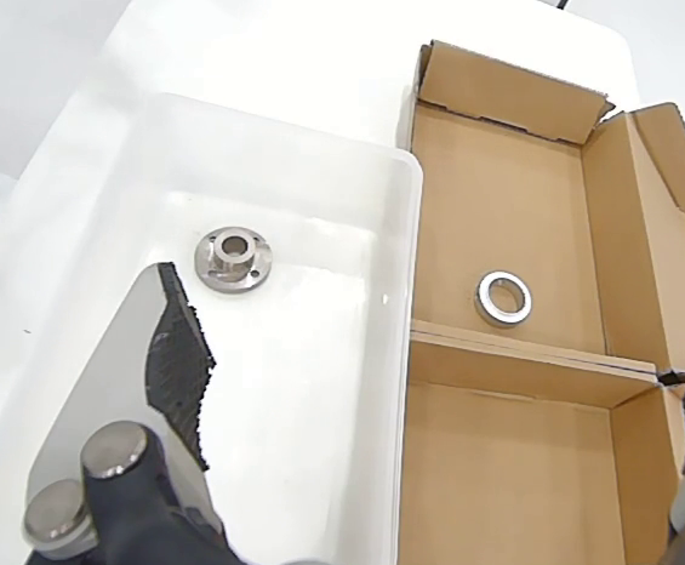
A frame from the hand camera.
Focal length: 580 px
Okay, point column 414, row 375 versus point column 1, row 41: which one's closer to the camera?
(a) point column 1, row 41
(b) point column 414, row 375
b
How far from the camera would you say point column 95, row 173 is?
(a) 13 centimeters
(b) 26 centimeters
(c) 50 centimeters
c
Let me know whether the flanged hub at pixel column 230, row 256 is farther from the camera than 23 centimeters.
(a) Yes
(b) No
a
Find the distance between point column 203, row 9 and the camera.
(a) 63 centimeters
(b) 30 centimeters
a
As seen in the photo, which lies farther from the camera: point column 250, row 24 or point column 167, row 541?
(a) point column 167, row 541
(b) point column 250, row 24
b
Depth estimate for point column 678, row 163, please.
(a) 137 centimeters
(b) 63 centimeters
b
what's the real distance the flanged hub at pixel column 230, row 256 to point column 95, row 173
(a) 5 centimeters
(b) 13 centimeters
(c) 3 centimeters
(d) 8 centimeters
b
